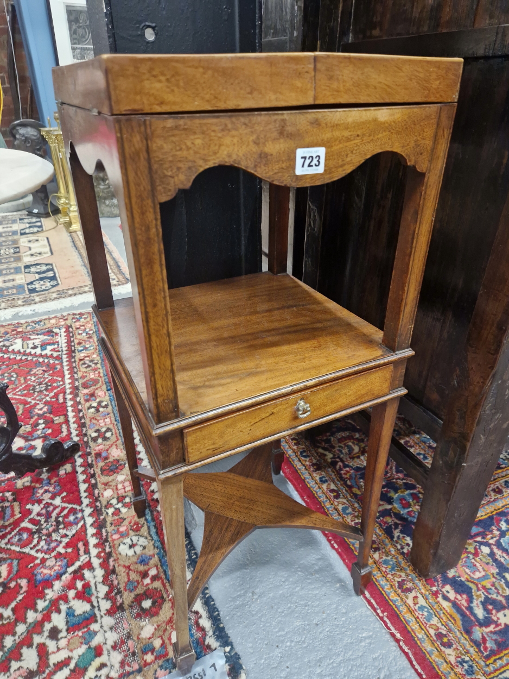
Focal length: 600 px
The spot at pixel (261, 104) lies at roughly 63.2 centimetres from the camera.
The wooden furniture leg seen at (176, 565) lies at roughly 86.2 centimetres from the camera.
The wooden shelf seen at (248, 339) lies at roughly 90.0 centimetres from the camera.
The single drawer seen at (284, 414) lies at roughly 82.1 centimetres from the camera.
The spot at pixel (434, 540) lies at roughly 110.9 centimetres from the camera.
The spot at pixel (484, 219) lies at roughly 93.9 centimetres from the camera.
